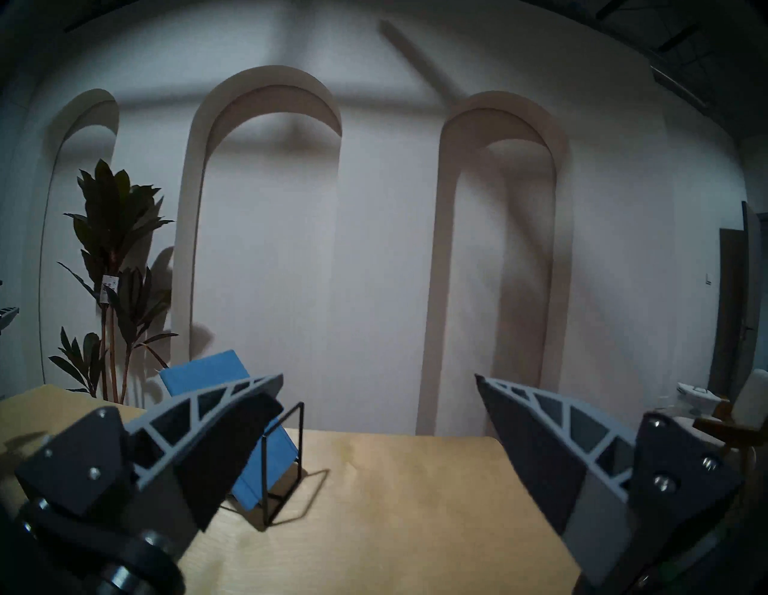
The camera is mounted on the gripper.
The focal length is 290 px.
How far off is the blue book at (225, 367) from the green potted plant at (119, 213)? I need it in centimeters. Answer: 120.1 cm
